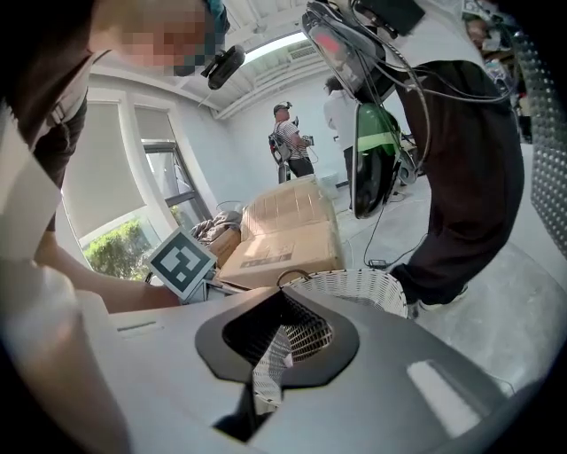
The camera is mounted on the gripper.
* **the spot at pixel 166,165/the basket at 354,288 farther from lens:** the spot at pixel 166,165
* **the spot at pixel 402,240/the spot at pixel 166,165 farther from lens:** the spot at pixel 166,165
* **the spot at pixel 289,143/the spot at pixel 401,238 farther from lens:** the spot at pixel 289,143
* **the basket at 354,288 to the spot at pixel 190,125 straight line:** 8.7 feet
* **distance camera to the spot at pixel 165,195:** 4.6 feet
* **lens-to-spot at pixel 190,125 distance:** 5.0 feet
